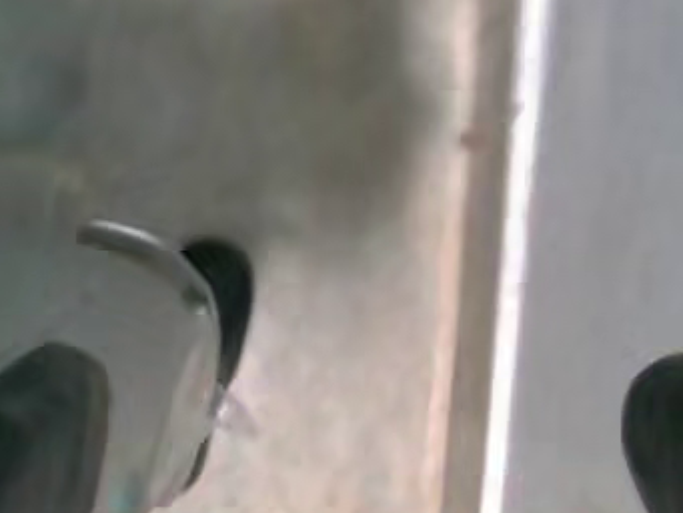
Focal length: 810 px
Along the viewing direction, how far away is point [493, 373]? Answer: Close to 55.4 centimeters.
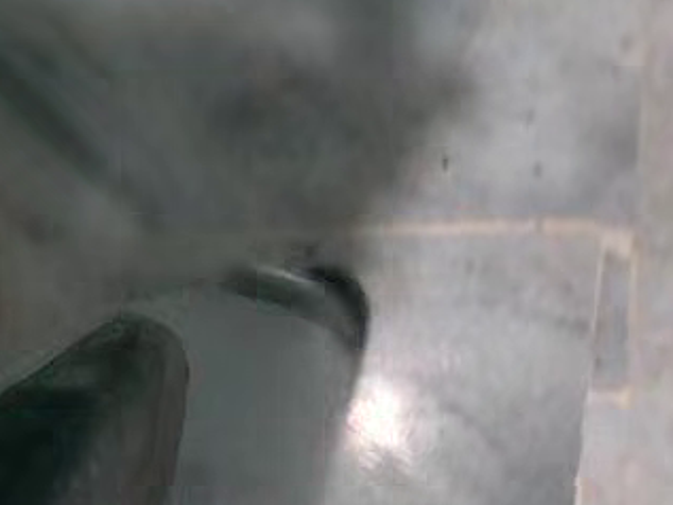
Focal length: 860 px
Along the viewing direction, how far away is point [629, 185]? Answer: Close to 61.2 centimeters.
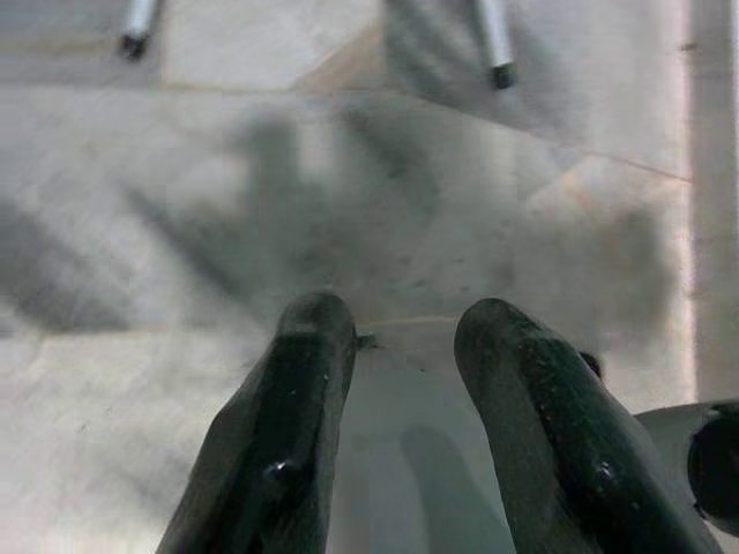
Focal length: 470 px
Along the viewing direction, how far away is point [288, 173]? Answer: Close to 63.1 centimeters.
